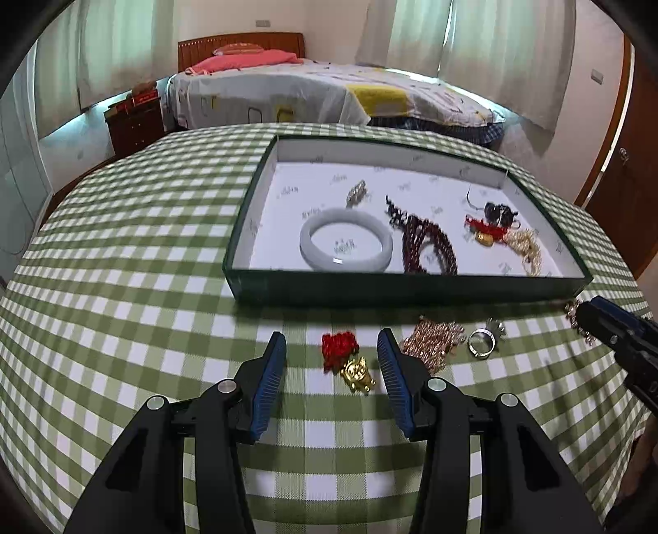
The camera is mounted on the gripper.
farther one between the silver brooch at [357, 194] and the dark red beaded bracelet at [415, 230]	silver brooch
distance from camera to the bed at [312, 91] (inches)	20
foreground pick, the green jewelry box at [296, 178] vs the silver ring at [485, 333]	silver ring
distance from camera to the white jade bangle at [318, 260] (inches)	7
